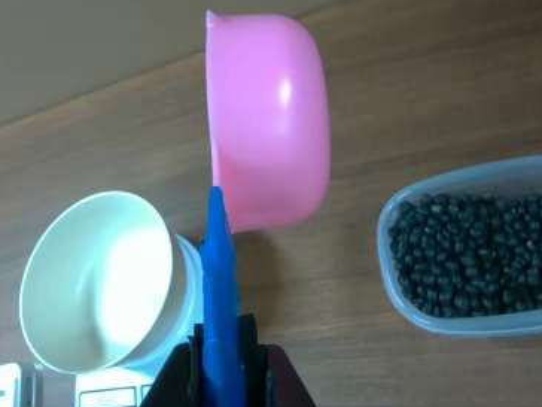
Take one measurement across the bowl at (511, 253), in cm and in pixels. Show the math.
Real span ≈ 12.2 cm
Edges: (495, 163), (526, 333)
Span in pixels = √((526 - 495)² + (333 - 163)²) = 173 px
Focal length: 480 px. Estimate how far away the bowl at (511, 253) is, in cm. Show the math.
Depth = focal length · real span / span in pixels = 480 · 12.2 / 173 = 33.8 cm
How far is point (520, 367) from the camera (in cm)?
36.3
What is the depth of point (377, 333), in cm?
41.4
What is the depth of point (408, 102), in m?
0.491
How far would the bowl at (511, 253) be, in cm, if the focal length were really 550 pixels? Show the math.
Depth = focal length · real span / span in pixels = 550 · 12.2 / 173 = 38.8 cm
